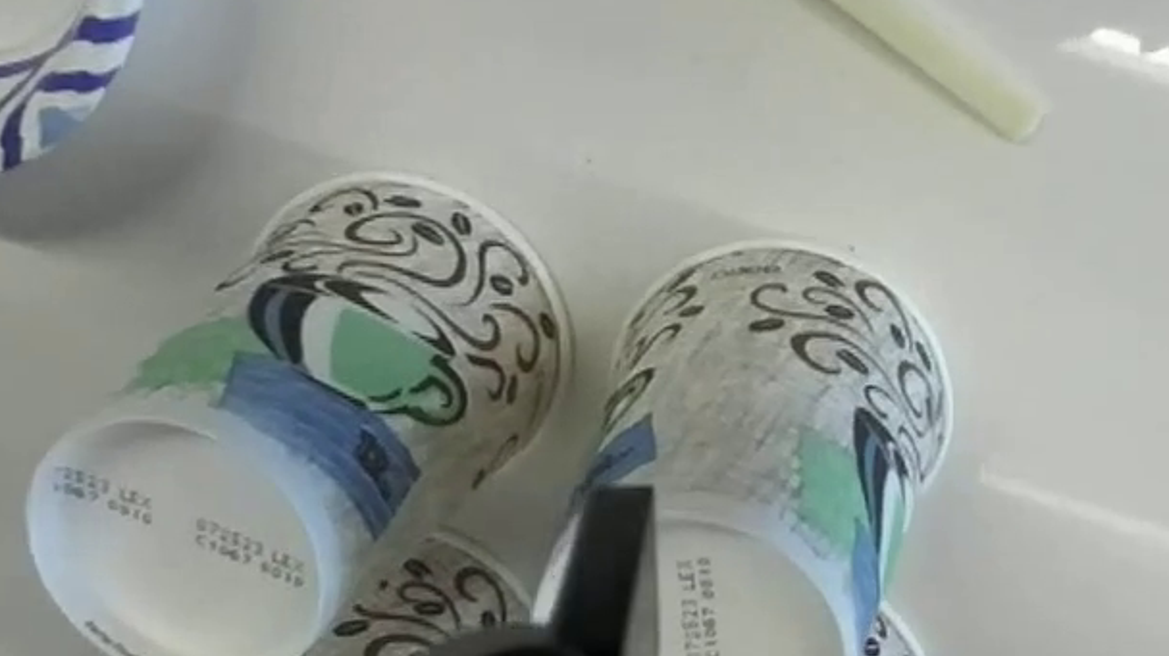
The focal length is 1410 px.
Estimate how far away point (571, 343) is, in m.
0.36
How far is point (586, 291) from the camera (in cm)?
35.8
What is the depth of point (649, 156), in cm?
34.3
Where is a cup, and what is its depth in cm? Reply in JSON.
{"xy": [311, 424], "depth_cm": 26.6}
